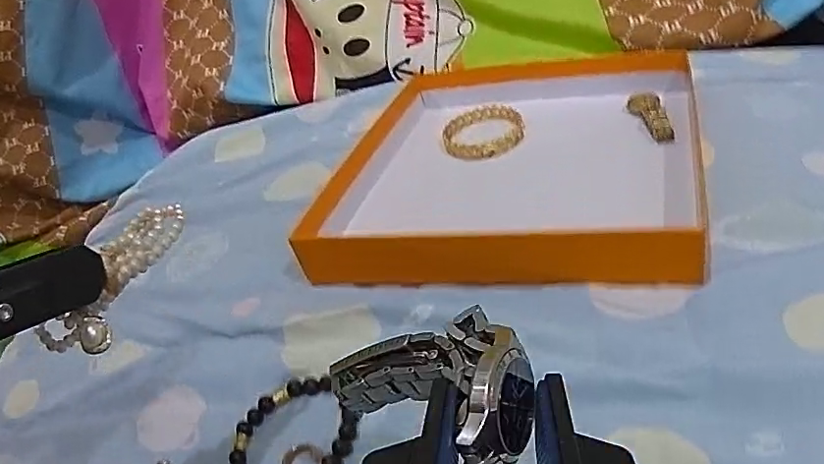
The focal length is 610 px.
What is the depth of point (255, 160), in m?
0.456
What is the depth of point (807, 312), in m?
0.233
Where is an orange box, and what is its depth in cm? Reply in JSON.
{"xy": [590, 203], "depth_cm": 32.8}
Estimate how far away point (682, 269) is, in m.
0.256
